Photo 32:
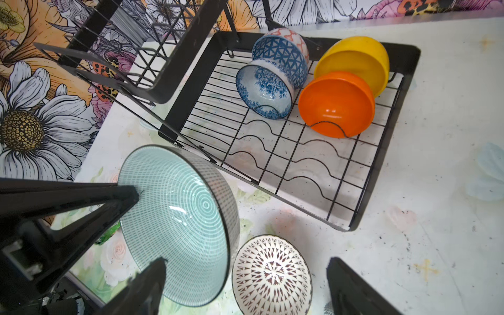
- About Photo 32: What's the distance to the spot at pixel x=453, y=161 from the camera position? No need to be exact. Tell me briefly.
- It's roughly 267mm from the lens.
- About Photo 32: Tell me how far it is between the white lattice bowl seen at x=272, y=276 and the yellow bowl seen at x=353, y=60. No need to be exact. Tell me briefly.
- They're about 345mm apart.
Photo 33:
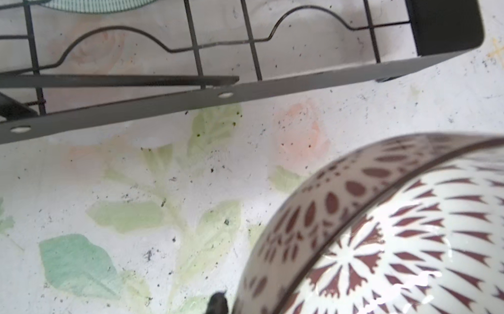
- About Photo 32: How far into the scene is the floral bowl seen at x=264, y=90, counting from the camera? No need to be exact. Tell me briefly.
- Depth: 374mm.
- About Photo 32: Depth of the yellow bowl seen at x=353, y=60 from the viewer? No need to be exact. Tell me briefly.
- The camera is 273mm from the yellow bowl seen at x=353, y=60.
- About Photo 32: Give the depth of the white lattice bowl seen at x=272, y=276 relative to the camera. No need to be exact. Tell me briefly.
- I'd estimate 291mm.
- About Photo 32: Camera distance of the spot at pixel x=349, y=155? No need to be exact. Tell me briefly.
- About 307mm from the camera.
